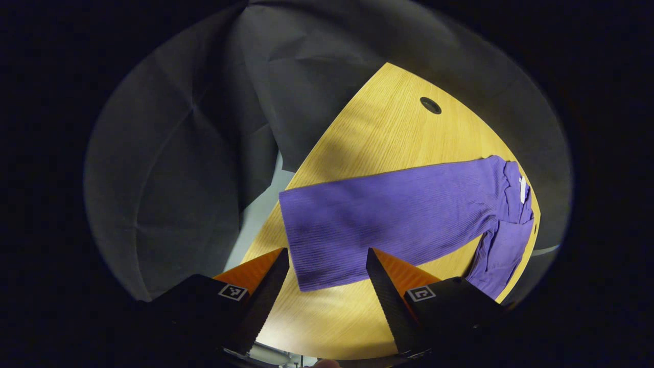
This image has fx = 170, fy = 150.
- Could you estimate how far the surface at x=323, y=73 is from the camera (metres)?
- About 0.387 metres from the camera.
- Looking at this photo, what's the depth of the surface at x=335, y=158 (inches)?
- Approximately 8.2 inches.
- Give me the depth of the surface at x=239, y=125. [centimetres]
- Approximately 48.6 centimetres.
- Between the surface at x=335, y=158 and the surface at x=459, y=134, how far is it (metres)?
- They're about 0.295 metres apart.
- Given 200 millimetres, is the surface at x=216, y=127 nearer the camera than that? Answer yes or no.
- no
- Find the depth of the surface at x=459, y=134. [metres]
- About 0.250 metres.
